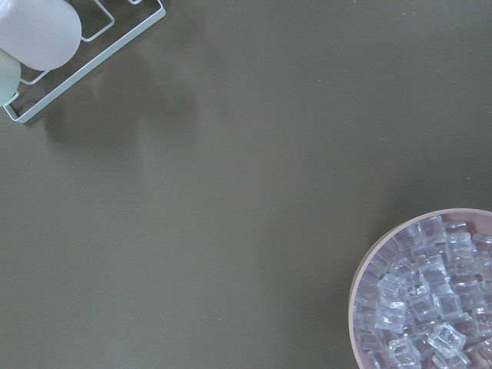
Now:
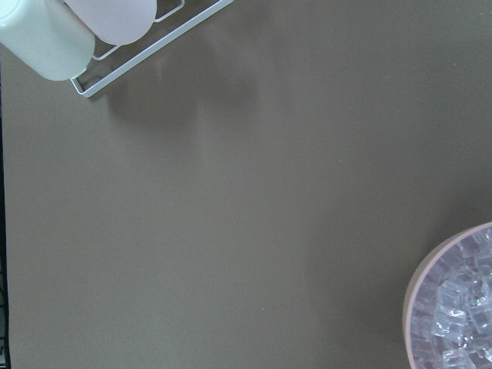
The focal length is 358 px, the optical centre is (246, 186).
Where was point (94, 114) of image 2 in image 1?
[32, 139]
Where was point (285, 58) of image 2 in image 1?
[221, 70]
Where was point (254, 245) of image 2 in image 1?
[207, 257]
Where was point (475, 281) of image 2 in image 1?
[413, 272]
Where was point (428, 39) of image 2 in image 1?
[355, 42]
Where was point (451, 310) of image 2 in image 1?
[393, 302]
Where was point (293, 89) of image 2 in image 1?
[231, 100]
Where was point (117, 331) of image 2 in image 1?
[76, 358]
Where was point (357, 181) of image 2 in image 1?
[300, 184]
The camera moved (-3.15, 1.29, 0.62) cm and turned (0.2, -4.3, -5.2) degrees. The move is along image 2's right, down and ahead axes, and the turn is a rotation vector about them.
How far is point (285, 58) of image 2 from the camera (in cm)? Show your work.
In image 1: (221, 70)
Lens distortion: small
Corrected for the turn = (221, 70) rotated by (-0.2, 4.3, 5.2) degrees = (258, 71)
Shift in x = 258 - 285 = -27 px
Pixels from centre = 258 - 246 = 12 px
Depth = (focal length * move right - pixels from centre * move ahead) / shift = (358 * (-3.15) - 12 * 0.62) / (-27) = (-1127.7 - 7.44) / (-27) = -1135.14 / (-27) = 42.0 cm
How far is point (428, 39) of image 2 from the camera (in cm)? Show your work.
In image 1: (355, 42)
Lens distortion: small
Corrected for the turn = (355, 42) rotated by (-0.2, 4.3, 5.2) degrees = (398, 51)
Shift in x = 398 - 428 = -30 px
Pixels from centre = 398 - 246 = 152 px
Depth = (focal length * move right - pixels from centre * move ahead) / shift = (358 * (-3.15) - 152 * 0.62) / (-30) = (-1127.7 - 94.24) / (-30) = -1221.94 / (-30) = 40.7 cm
